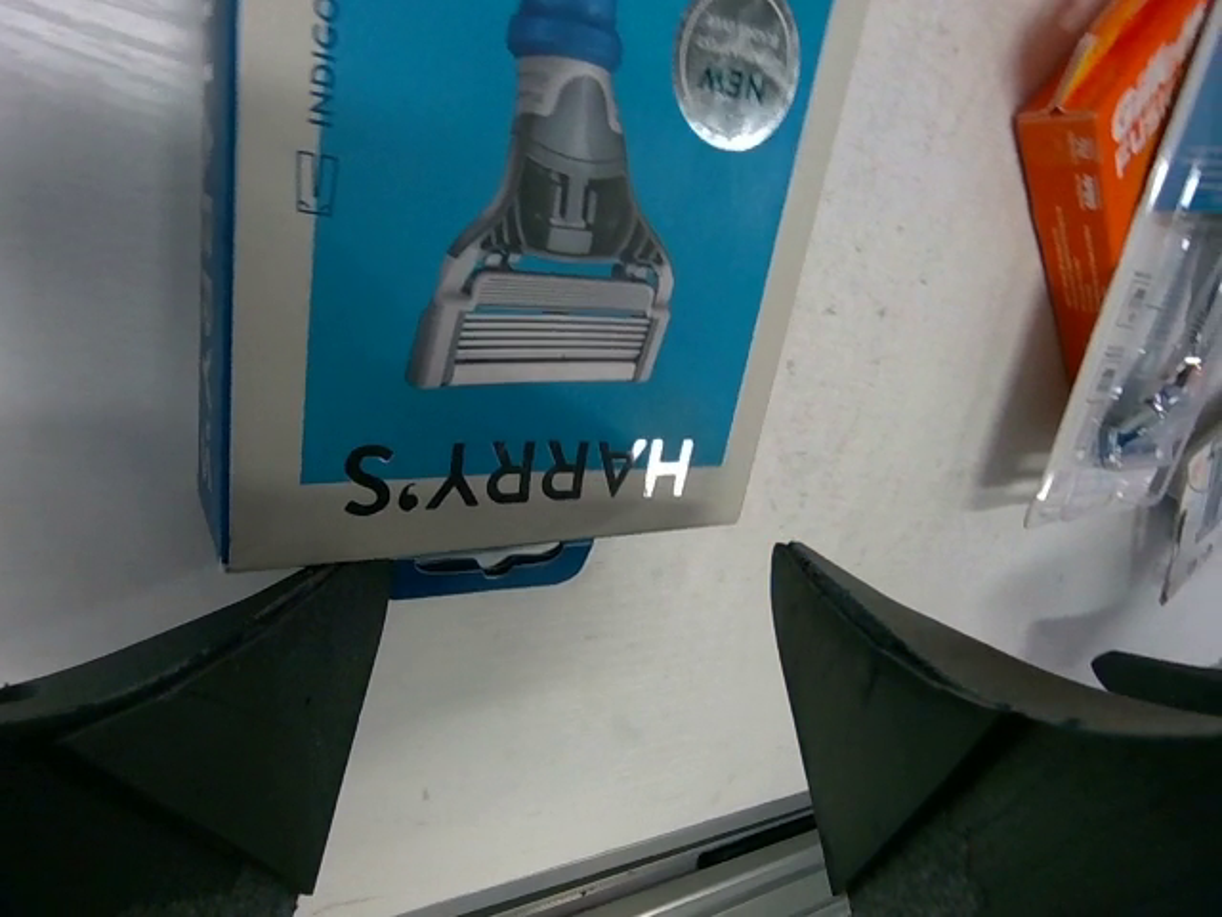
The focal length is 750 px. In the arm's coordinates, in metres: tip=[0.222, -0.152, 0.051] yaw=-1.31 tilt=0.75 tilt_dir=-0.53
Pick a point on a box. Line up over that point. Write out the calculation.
Box: pixel (506, 228)
Going straight down, the gripper lands at: (576, 549)
Offset right in the image: about -0.013 m
Offset up in the image: about 0.061 m
Image right, in the arm's axes = (cos(yaw), sin(yaw)) = (cos(-1.31), sin(-1.31)) = (0.258, -0.966)
Image up, in the arm's axes = (-sin(yaw), cos(yaw)) = (0.966, 0.258)
Move = offset right * image right + offset up * image up = -0.013 * (0.258, -0.966) + 0.061 * (0.966, 0.258) = (0.056, 0.028) m
Goal = tip + move = (0.222, -0.152) + (0.056, 0.028) = (0.278, -0.124) m
Distance to move = sqrt(0.056^2 + 0.028^2) = 0.063 m
Already lined up (within 0.02 m)? 0.063 >= 0.02, so no
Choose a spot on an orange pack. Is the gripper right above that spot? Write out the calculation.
Orange pack: pixel (1093, 125)
Going straight down, the gripper lands at: (576, 549)
Offset right in the image: about 0.181 m
Offset up in the image: about 0.083 m
Image right, in the arm's axes = (cos(yaw), sin(yaw)) = (cos(-1.31), sin(-1.31)) = (0.258, -0.966)
Image up, in the arm's axes = (-sin(yaw), cos(yaw)) = (0.966, 0.258)
Move = offset right * image right + offset up * image up = 0.181 * (0.258, -0.966) + 0.083 * (0.966, 0.258) = (0.127, -0.153) m
Goal = tip + move = (0.222, -0.152) + (0.127, -0.153) = (0.349, -0.305) m
Distance to move = sqrt(0.127^2 + (-0.153)^2) = 0.199 m
Lined up (within 0.02 m)? 0.199 >= 0.02, so no
